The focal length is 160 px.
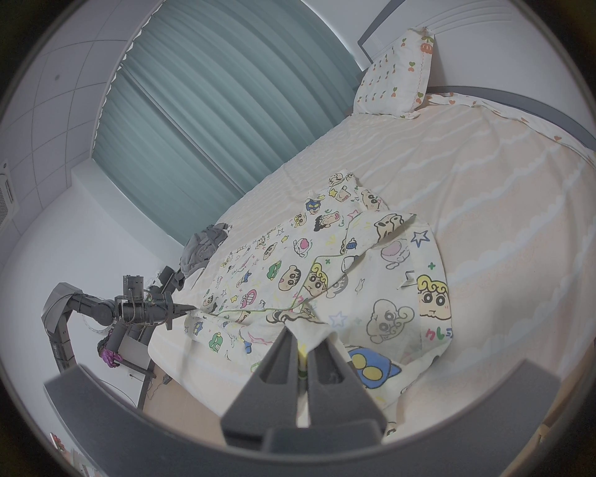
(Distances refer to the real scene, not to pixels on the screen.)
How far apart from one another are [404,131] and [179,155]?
204.9 cm

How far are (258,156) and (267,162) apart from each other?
0.118m

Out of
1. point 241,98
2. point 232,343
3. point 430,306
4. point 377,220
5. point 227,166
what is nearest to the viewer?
point 430,306

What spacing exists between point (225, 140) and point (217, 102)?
1.287 feet

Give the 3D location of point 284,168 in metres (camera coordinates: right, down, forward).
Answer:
(-0.091, -0.483, 1.055)

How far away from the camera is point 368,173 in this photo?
34.5cm

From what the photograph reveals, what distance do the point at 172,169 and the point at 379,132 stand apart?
2.119 metres

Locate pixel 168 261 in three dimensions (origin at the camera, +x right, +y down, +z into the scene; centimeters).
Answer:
(-206.2, 35.8, 212.1)

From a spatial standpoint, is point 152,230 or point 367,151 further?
point 152,230

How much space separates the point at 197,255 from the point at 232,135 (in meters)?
1.238

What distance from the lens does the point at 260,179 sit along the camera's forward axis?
164.1 cm

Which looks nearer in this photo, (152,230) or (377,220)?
(377,220)

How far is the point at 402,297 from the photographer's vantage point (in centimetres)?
14.3

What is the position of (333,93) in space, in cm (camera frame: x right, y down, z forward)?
(32.4, -129.7, 111.6)

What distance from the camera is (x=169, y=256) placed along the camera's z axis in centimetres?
215.2

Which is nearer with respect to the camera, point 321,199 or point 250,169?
point 321,199

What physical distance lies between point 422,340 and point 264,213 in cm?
63.7

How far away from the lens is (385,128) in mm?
455

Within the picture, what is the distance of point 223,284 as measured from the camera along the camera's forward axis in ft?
1.527

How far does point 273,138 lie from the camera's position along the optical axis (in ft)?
4.464

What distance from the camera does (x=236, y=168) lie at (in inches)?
61.68

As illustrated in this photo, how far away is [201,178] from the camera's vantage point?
1.611 metres

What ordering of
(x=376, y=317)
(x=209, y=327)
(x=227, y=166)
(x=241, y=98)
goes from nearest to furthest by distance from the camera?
(x=376, y=317) < (x=209, y=327) < (x=241, y=98) < (x=227, y=166)
